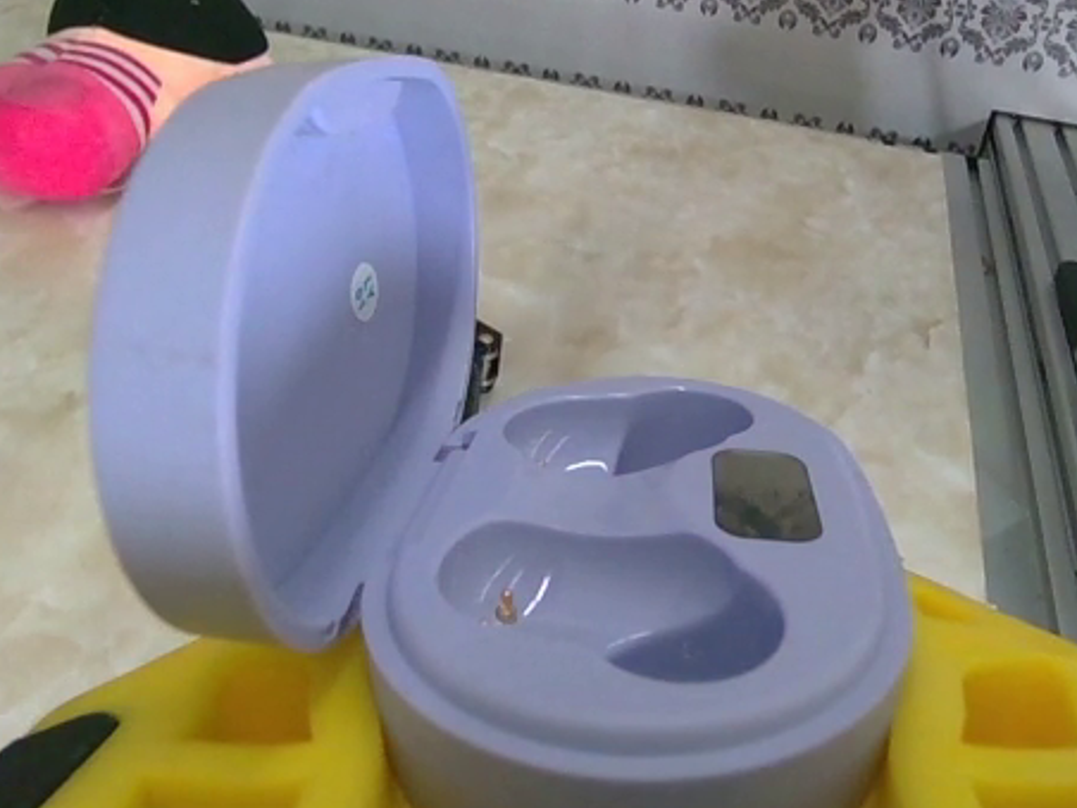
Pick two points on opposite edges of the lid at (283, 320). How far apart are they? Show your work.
Real size ~ 3.8 cm
Edges: (255, 637), (307, 65)
Size in pixels = sqrt((307 - 255)**2 + (637 - 65)**2) = 574 px
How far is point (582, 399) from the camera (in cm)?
9.7
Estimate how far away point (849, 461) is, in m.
0.084
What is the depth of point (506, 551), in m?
0.073
